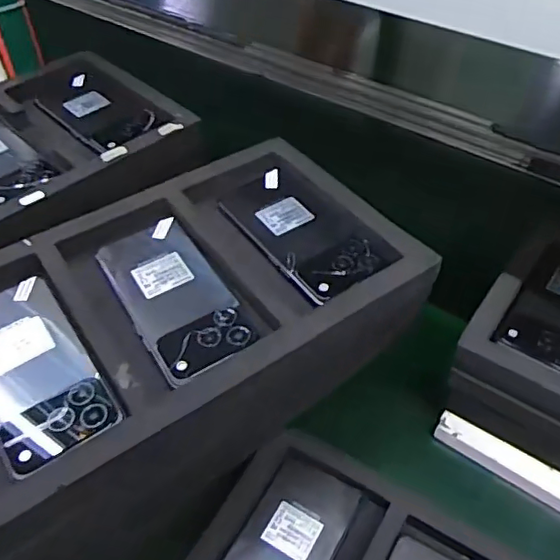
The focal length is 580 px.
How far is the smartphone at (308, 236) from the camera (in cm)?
48.2
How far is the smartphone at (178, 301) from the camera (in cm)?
44.2
